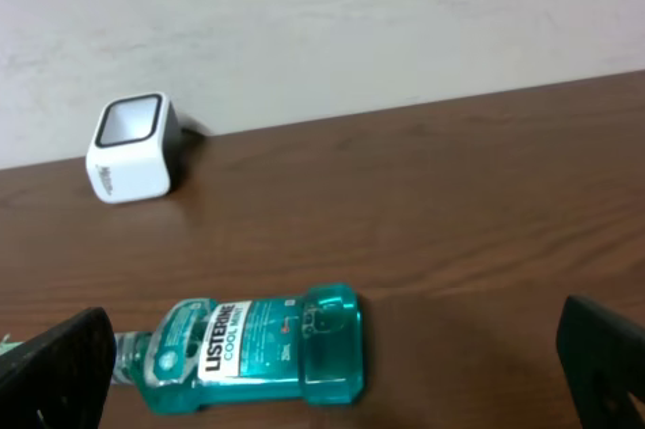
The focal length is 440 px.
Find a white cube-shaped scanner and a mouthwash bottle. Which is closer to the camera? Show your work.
White cube-shaped scanner: at (135, 148), depth ≈ 47.1 cm
Mouthwash bottle: at (273, 348), depth ≈ 25.1 cm
Depths: 25.1 < 47.1
Closer to the camera: mouthwash bottle
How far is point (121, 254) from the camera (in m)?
0.419
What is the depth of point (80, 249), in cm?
43.6
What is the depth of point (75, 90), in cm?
58.6
